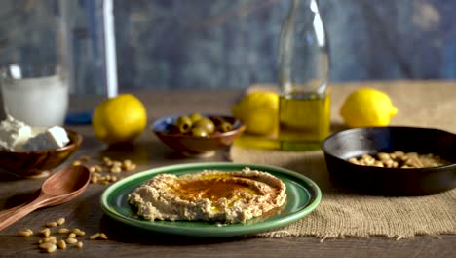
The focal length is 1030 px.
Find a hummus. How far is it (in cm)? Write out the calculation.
Location: (209, 195)
Edge pixels: (129, 199), (285, 192)
Apparent span = sqrt((285 - 129)^2 + (199 - 192)^2) = 156 px
True span ≈ 17.1 cm
Depth = focal length * true span / apparent span = 1030 * 17.1 / 156 = 112.9 cm
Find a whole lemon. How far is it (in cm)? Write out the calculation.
Location: (367, 108)
Edge pixels: (340, 109), (396, 107)
Apparent span = sqrt((396 - 340)^2 + (109 - 107)^2) = 56 px
True span ≈ 7.9 cm
Depth = focal length * true span / apparent span = 1030 * 7.9 / 56 = 145.3 cm
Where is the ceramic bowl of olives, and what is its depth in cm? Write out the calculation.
Location: (198, 133)
Edge pixels: (154, 132), (245, 129)
Apparent span = sqrt((245 - 154)^2 + (132 - 129)^2) = 91 px
True span ≈ 12.1 cm
Depth = focal length * true span / apparent span = 1030 * 12.1 / 91 = 137.0 cm
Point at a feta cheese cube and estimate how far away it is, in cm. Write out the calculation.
Location: (47, 140)
Edge pixels: (21, 148), (66, 134)
Apparent span = sqrt((66 - 21)^2 + (148 - 134)^2) = 47 px
True span ≈ 5.7 cm
Depth = focal length * true span / apparent span = 1030 * 5.7 / 47 = 124.9 cm
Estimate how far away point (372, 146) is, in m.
1.32
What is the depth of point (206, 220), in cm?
108.4
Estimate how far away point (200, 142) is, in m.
1.34
